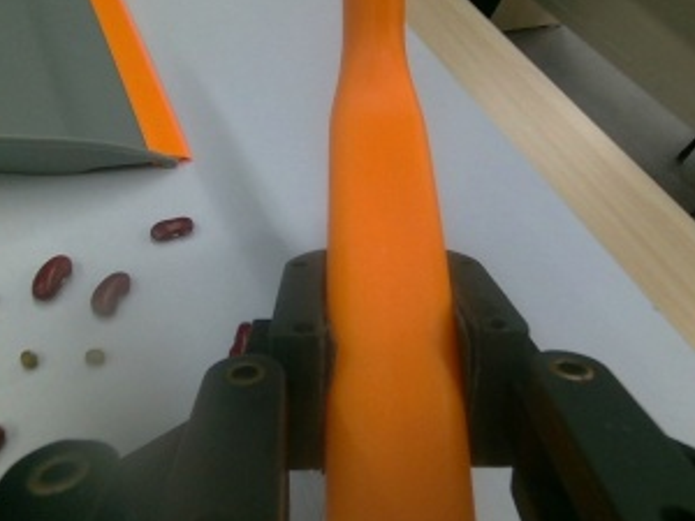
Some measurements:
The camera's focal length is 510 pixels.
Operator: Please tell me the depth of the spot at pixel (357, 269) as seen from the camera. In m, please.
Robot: About 0.086 m.
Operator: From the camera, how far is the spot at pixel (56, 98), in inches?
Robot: About 7.7 in.
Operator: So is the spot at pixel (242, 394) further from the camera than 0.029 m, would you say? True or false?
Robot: True.
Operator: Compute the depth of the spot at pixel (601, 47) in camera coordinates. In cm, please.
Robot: About 120.8 cm.
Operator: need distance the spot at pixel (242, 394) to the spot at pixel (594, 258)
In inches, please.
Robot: About 7.7 in.
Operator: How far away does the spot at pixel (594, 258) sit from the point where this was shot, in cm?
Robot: About 21.8 cm.
